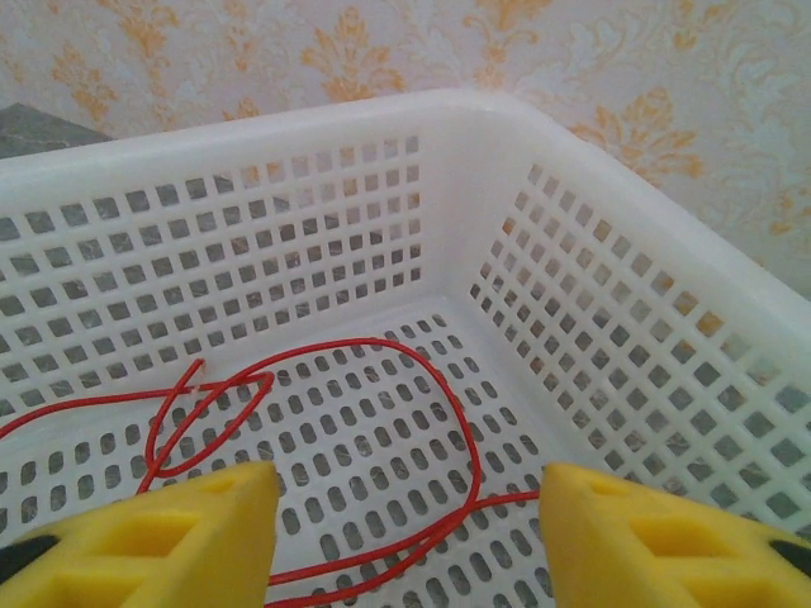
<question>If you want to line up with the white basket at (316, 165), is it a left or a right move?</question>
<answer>Left</answer>
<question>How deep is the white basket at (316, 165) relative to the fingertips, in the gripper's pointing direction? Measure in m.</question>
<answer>0.141 m</answer>
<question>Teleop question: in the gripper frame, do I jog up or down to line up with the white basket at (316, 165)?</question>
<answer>Up</answer>
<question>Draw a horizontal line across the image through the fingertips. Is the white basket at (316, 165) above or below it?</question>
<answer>Above</answer>
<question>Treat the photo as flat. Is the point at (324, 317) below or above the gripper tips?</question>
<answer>Above</answer>
